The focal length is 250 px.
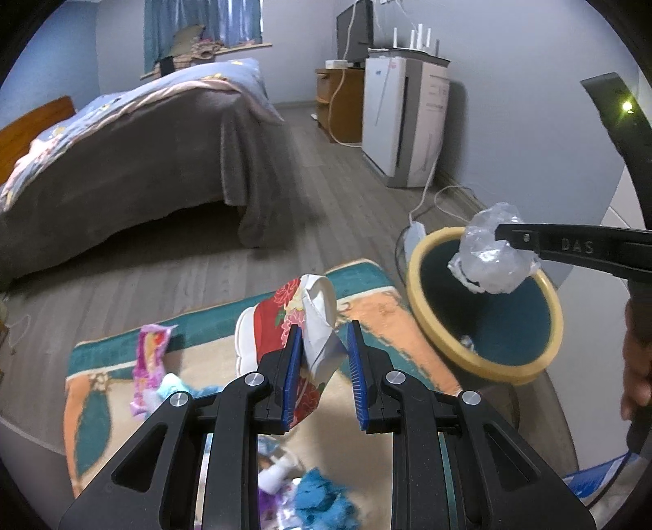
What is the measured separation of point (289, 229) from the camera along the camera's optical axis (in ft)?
2.595

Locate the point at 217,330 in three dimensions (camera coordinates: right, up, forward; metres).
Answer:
(-0.126, -0.071, 0.265)

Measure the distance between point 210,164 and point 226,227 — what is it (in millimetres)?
272

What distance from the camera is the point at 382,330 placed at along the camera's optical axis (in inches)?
10.65

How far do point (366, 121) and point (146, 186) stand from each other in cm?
99.6

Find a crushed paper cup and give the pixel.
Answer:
[281,326]

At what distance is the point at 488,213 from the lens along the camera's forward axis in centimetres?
16.5

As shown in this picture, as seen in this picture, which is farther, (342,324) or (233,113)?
(233,113)

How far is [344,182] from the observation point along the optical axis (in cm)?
102.9

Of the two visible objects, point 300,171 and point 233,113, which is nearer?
point 233,113

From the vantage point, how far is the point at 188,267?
0.670 metres

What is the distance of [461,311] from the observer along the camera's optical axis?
45.2cm

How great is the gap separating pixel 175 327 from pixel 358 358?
0.245 metres

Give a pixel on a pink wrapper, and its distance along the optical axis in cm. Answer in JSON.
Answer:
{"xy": [151, 359], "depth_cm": 21.4}

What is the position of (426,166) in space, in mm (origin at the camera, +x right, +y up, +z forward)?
(424, 435, 949)

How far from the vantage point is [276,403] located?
0.222 feet

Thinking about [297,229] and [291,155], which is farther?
[291,155]

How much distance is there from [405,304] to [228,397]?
0.267 m

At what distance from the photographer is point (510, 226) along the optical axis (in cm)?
14.0

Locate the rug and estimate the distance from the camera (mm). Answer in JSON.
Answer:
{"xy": [375, 318], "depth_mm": 281}
